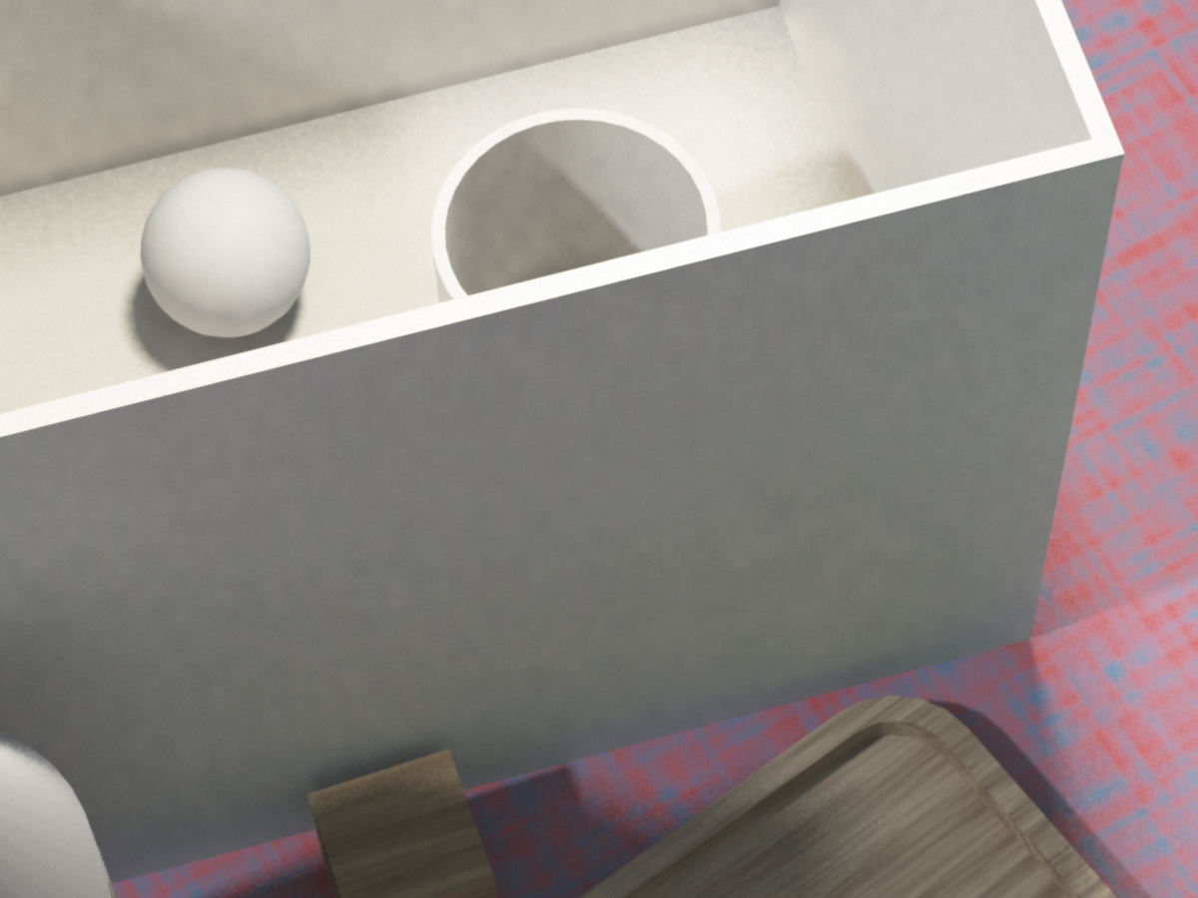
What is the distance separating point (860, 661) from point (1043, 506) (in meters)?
0.072

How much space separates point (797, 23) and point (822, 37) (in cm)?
2.9

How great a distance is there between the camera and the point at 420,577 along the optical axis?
786 millimetres

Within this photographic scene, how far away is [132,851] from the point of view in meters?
0.868

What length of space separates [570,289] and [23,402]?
279 millimetres

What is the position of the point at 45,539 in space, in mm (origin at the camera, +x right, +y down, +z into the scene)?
(-109, 18, 726)

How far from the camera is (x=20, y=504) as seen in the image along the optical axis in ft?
2.335

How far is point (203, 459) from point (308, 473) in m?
0.025

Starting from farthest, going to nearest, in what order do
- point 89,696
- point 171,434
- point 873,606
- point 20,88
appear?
point 20,88 > point 873,606 > point 89,696 > point 171,434

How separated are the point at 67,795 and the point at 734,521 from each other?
6.38 inches

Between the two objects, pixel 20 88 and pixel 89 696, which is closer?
pixel 89 696

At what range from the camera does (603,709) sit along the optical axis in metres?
0.872

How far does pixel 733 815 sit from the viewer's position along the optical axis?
2.865ft

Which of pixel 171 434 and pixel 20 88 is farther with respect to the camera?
pixel 20 88

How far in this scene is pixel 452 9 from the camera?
952 millimetres

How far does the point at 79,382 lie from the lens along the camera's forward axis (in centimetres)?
94.2

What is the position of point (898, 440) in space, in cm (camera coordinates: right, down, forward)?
(6.4, -0.2, 79.2)

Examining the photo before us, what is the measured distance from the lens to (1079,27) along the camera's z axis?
39.00 inches

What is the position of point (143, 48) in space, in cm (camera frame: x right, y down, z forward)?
(-11.5, -10.1, 93.0)

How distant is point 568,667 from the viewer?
2.774ft

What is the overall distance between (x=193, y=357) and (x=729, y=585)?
0.183 metres

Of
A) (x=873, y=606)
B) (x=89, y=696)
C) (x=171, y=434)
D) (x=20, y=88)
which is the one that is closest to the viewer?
(x=171, y=434)
